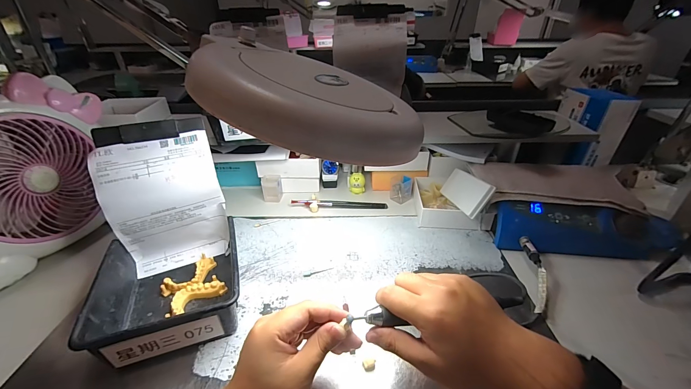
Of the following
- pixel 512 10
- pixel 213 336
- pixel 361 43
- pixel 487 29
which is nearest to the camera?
pixel 213 336

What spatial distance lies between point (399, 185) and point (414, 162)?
61 mm

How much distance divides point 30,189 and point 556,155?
3.224ft

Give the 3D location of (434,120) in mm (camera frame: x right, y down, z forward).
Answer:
(194, -162, 644)

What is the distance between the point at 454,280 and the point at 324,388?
0.597ft

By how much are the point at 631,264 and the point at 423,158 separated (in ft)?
1.230

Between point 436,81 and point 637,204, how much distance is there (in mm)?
1406

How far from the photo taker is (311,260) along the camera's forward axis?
47.4 centimetres

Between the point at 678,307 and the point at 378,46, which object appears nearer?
the point at 678,307

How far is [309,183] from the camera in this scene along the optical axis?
65.0 cm

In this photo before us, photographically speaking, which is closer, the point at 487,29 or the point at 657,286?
the point at 657,286

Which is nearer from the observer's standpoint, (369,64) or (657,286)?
(657,286)

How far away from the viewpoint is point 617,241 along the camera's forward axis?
47.1cm

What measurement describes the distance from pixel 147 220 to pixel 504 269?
1.760 ft

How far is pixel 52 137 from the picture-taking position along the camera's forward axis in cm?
46.6

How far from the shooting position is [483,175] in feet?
1.746

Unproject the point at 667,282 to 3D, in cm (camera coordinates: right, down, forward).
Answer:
(46.9, 12.8, 43.0)

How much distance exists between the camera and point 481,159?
0.568 meters

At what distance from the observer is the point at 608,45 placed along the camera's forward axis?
1282mm

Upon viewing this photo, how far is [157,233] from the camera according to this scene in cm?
44.4

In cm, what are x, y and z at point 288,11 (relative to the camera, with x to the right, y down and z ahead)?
(-39.3, -125.7, 202.4)

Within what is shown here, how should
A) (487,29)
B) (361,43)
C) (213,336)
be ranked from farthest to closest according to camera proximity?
(487,29), (361,43), (213,336)

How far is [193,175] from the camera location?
1.400 ft
